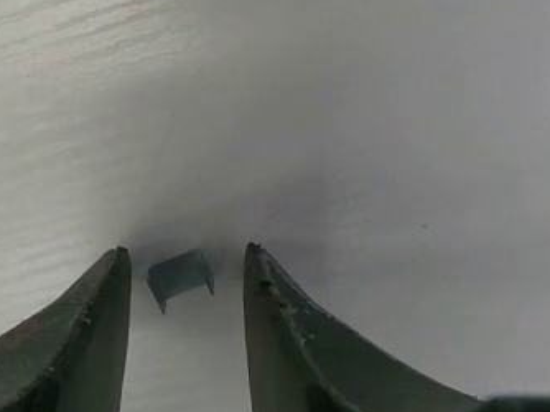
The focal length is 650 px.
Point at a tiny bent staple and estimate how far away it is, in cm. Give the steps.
Pixel: (185, 272)
Edge pixels: (152, 290), (209, 268)
Span in pixels = √((209 − 152)² + (290 − 268)²) = 61 px
Actual span ≈ 1.5 cm
Distance from the camera = focal length × actual span ÷ span in pixels = 650 × 1.5 ÷ 61 = 16.0 cm
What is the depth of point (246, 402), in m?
0.162
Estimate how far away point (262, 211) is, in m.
0.148
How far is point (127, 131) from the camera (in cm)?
14.3
